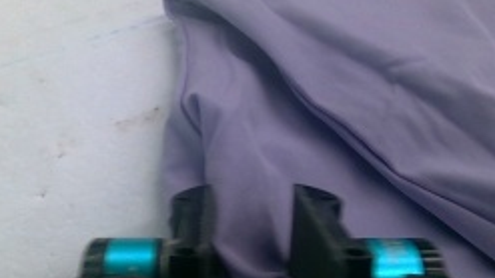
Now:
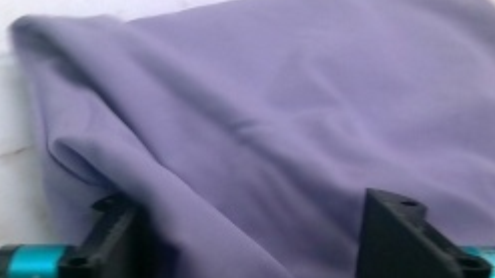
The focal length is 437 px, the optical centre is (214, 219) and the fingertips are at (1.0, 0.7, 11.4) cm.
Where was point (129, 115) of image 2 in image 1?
[280, 64]
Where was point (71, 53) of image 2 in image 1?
[220, 13]
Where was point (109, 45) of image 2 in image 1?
[256, 1]
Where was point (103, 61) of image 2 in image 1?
[251, 17]
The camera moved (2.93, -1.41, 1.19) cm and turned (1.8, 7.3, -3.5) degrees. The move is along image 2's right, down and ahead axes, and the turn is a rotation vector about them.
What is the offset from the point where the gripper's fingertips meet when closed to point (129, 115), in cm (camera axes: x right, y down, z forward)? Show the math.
Match in image 1: (280, 64)
Lens distortion: small
With the camera's turn undone = (280, 64) rotated by (-1.8, -7.3, 3.5) degrees = (232, 84)
Parallax in x = 232 - 129 = 103 px
Pixels from centre = 232 - 214 = 18 px
Depth = (focal length * move right - pixels from centre * move ahead) / parallax = (437 * 2.93 - 18 * 1.19) / 103 = (1280.41 - 21.42) / 103 = 1258.99 / 103 = 12.2 cm
Right of the camera = (x - centre x) * depth / focal length = (129 - 214) * 12.2 / 437 = -2.4 cm
Down from the camera = (y - centre y) * depth / focal length = (115 - 219) * 12.2 / 437 = -2.9 cm
Offset = (right, down, depth) - fingertips = (-2.4, -2.9, 12.2) - (1.0, 0.7, 11.4) = (-3.4, -3.6, 0.8) cm
If I closed now, would that point be between the fingertips? no
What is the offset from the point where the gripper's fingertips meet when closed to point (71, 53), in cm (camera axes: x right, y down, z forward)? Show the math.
Match in image 1: (220, 13)
Lens distortion: small
With the camera's turn undone = (220, 13) rotated by (-1.8, -7.3, 3.5) degrees = (177, 28)
Parallax in x = 177 - 71 = 106 px
Pixels from centre = 177 - 214 = -37 px
Depth = (focal length * move right - pixels from centre * move ahead) / parallax = (437 * 2.93 - (-37) * 1.19) / 106 = (1280.41 - (-44.03)) / 106 = 1324.44 / 106 = 12.5 cm
Right of the camera = (x - centre x) * depth / focal length = (71 - 214) * 12.5 / 437 = -4.1 cm
Down from the camera = (y - centre y) * depth / focal length = (53 - 219) * 12.5 / 437 = -4.7 cm
Offset = (right, down, depth) - fingertips = (-4.1, -4.7, 12.5) - (1.0, 0.7, 11.4) = (-5.1, -5.4, 1.1) cm
If I closed now, would that point be between the fingertips? no
